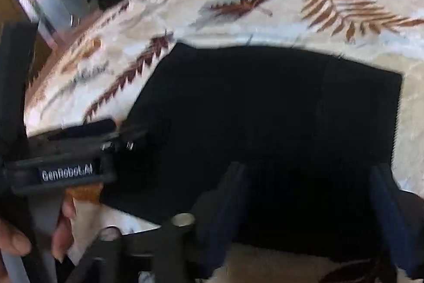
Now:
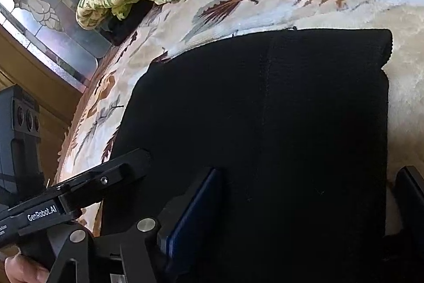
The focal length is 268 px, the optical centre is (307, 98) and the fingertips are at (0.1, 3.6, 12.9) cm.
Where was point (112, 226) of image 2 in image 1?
[122, 197]
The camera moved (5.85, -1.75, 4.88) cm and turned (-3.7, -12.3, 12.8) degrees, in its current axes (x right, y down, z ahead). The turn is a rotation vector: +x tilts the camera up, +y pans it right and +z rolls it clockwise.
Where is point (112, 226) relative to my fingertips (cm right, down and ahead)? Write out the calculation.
In image 1: (122, 197)
Lens distortion: too large to triangulate
Depth: about 14.7 cm
Right of the camera: about -14.9 cm
Down from the camera: about 9.8 cm
From the fingertips = (right, down, depth) - fingertips = (-14.9, 9.8, 14.7) - (0.1, 3.6, 12.9) = (-15.0, 6.2, 1.8) cm
Is that point where the fingertips would close? no
